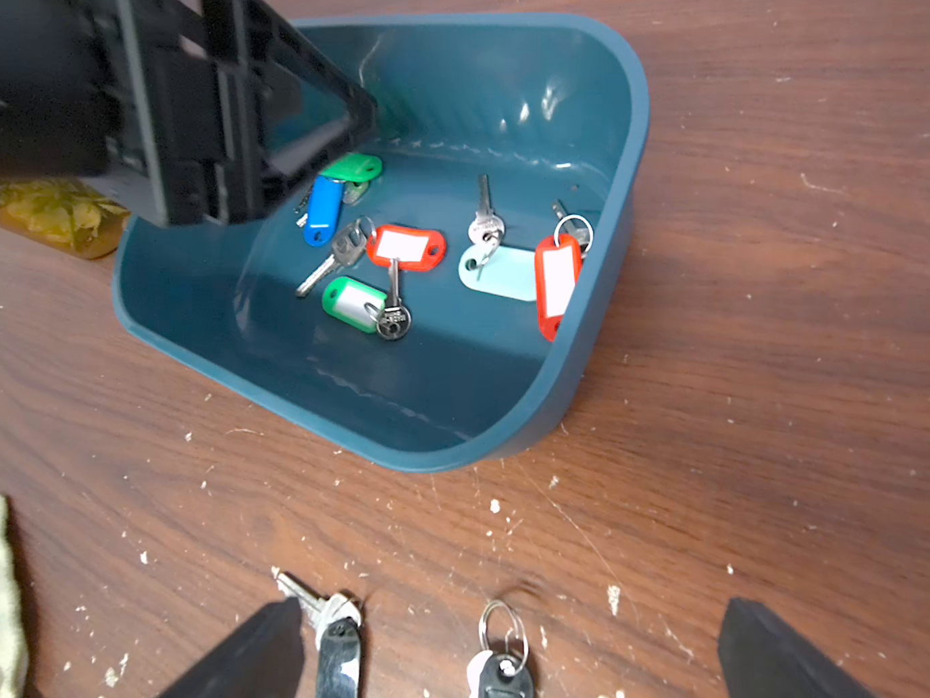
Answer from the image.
Query: What depth would a depth sensor at the camera report for the green-tagged key at pixel (353,303) (centimetres)? A rough figure will do. Tell me briefly.
Result: About 25 cm.
Query: What lateral offset do the fingertips have to make up to be aligned with the red tag at pixel (416,246) (centimetres)? A rough figure will do. Tell me briefly.
Result: Just about 4 cm left.
Query: How far in front of the tool tip does the red tag at pixel (416,246) sit along the gripper's pointing direction, ignoring sideways offset (centimetres)? A rough figure will do. Tell me briefly.
Result: Looks like 19 cm.
Query: How should I move — left/right, up/down — so the gripper aims at the green-tagged key at pixel (353,303) (centimetres)? A rough figure will do. Reply in plain English.
Result: Needs 8 cm left and 1 cm up to point at the green-tagged key at pixel (353,303).
Query: How much up or down, in gripper terms, separates the jaws' aim from the red tag at pixel (416,246) (centimetres)? A rough figure will do. Tell me briefly.
Result: Target offset 3 cm up.
